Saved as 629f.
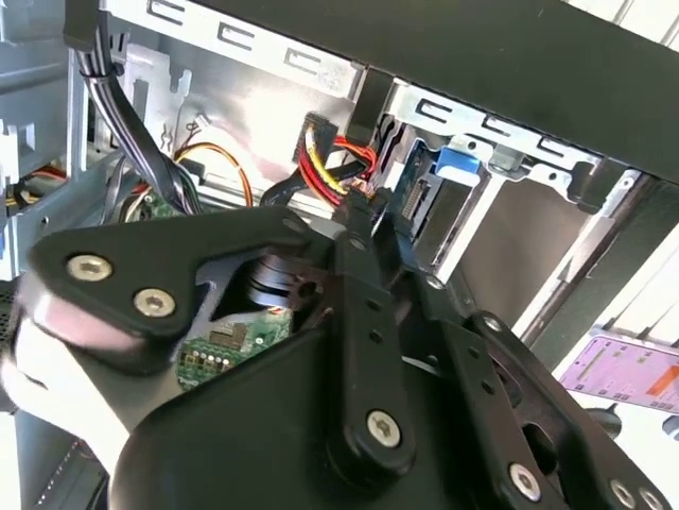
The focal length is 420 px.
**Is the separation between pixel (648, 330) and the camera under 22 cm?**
Nope

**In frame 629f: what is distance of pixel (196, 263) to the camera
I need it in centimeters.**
8.4

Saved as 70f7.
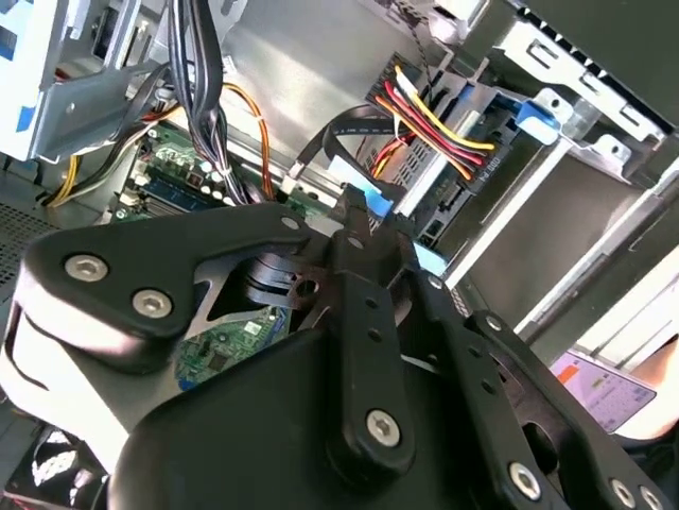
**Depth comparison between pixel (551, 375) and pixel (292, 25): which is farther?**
pixel (292, 25)

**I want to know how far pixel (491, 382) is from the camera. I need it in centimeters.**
8.5

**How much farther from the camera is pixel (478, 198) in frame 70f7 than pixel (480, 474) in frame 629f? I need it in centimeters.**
12.3

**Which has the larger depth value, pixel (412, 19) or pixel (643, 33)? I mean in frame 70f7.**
pixel (412, 19)

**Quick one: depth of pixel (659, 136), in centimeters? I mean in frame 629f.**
14.2

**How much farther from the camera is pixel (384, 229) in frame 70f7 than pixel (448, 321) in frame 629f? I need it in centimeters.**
4.5

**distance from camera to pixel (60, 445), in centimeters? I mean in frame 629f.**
33.8

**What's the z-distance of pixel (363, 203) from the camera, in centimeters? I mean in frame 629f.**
14.8

